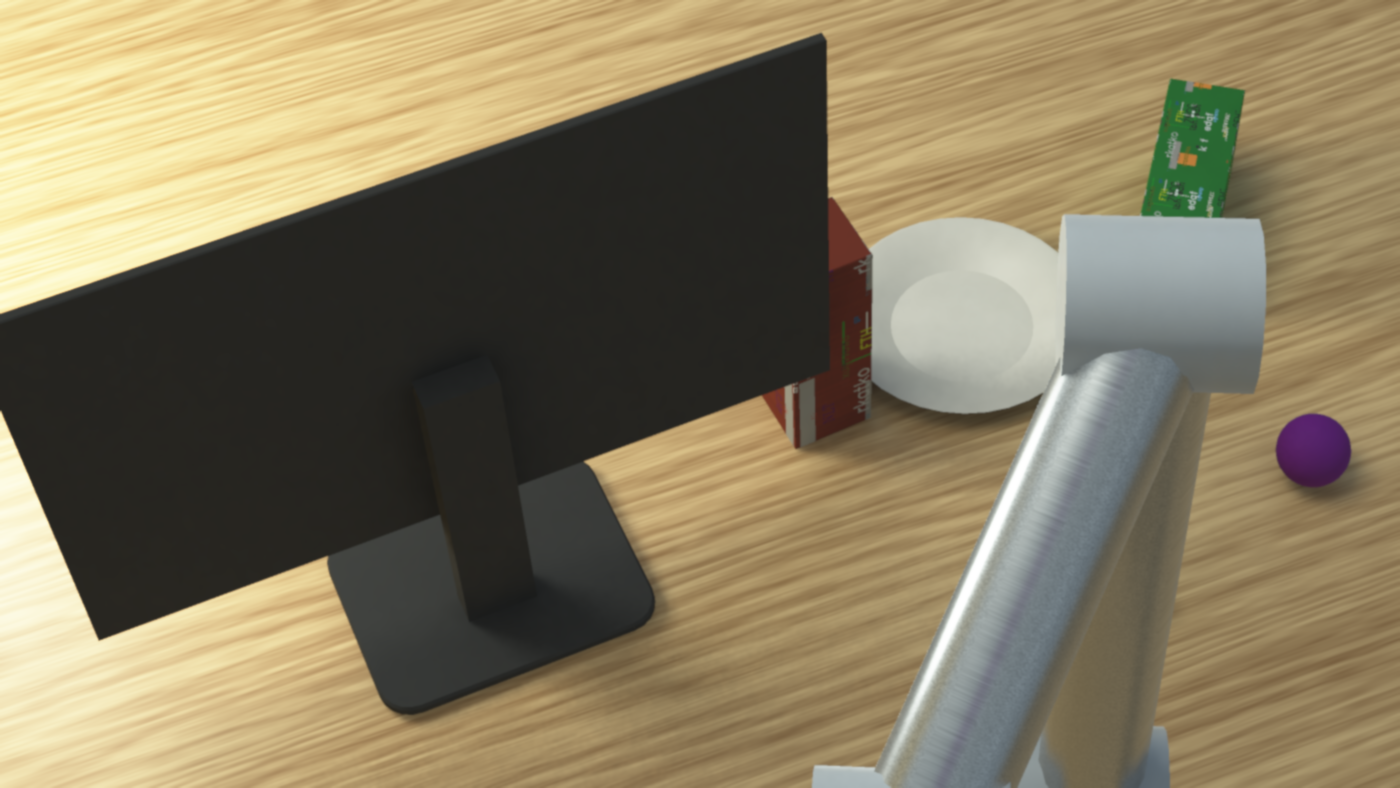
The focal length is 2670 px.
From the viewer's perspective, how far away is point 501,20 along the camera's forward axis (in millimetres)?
2405

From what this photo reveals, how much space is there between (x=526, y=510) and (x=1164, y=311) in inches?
34.23

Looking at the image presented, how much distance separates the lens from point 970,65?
7.696ft

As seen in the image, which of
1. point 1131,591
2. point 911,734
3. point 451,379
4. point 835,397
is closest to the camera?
point 911,734

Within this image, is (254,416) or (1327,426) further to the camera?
(1327,426)

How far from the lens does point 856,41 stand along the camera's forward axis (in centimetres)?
236.9

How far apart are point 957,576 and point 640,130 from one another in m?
0.497

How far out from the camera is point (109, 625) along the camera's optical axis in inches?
73.94

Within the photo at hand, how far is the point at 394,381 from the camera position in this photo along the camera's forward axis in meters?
1.804

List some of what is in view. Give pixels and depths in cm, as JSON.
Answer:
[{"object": "plate", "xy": [963, 315], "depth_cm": 217.3}, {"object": "ball", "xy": [1313, 450], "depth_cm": 202.0}]

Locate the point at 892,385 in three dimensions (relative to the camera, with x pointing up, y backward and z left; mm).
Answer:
(7, -2116, -153)

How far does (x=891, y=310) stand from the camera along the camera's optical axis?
7.148 ft

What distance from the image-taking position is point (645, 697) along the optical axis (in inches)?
77.79

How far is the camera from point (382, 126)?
91.86 inches

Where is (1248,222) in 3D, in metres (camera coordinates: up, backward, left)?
(0.084, -1.313, -0.270)

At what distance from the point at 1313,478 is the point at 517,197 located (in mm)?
690

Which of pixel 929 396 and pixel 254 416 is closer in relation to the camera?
pixel 254 416

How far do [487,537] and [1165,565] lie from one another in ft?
2.056
